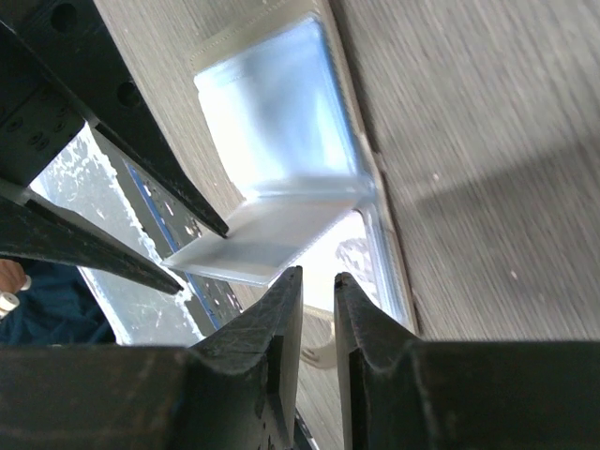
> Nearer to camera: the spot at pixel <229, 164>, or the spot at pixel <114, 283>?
The spot at pixel <229, 164>
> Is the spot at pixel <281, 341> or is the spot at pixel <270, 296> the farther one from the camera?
The spot at pixel <270, 296>
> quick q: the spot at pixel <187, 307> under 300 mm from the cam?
No
